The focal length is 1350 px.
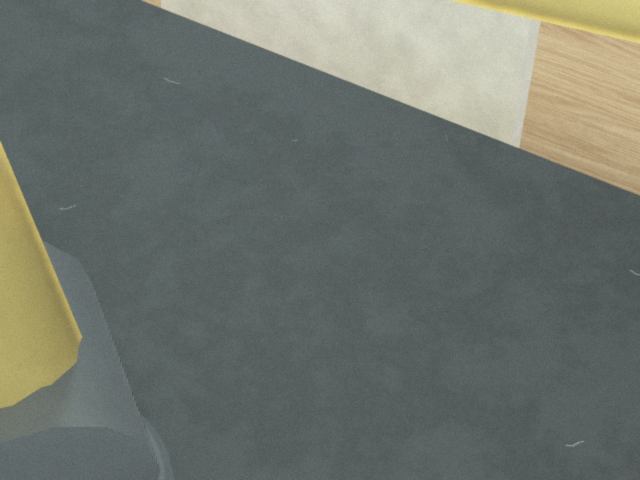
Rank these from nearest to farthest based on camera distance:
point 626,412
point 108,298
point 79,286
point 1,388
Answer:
point 1,388, point 79,286, point 626,412, point 108,298

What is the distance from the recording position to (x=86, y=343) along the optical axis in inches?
22.08

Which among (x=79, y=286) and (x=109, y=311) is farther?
(x=109, y=311)

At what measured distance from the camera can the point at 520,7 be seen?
35.5 centimetres

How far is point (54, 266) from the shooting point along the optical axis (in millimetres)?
586

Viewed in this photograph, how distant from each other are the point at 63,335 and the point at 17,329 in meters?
0.033

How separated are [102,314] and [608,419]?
27.2 centimetres

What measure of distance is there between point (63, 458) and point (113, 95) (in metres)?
0.390

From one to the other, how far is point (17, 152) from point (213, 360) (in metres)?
0.207

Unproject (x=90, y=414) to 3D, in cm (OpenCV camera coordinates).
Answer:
(-8.9, 6.8, 52.8)

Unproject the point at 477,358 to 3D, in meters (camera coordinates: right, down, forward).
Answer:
(0.085, 0.064, 0.730)

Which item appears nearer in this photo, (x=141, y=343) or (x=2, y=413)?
(x=2, y=413)

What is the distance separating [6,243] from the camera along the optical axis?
479mm

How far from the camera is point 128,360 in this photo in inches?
28.51

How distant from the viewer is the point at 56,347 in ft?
1.734

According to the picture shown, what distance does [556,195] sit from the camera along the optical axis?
819mm

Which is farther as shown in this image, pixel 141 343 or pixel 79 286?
pixel 141 343

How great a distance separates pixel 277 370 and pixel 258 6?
4.035ft

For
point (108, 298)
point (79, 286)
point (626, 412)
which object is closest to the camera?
point (79, 286)

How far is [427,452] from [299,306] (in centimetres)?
11.7

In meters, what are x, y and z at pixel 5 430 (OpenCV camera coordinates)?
(-0.119, 0.072, 0.513)

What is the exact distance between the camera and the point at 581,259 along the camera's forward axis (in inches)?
30.82

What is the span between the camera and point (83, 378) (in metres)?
0.541
